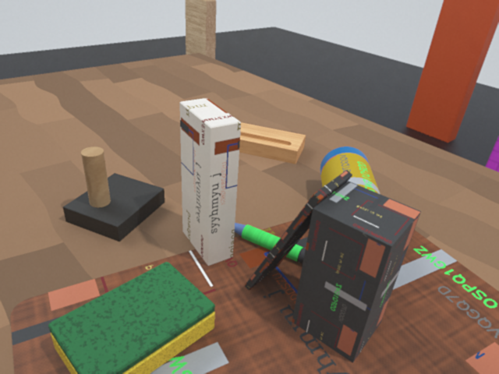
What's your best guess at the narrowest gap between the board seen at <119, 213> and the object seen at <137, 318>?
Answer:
7.0 centimetres
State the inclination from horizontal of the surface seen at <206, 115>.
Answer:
1 deg
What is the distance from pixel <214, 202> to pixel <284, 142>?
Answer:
23.8 centimetres
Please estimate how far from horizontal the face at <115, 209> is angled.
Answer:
0 deg
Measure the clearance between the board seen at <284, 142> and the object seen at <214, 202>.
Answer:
16.1 centimetres
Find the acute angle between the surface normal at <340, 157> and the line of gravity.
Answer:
25 deg
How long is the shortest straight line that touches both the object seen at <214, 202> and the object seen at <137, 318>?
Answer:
3.6 centimetres
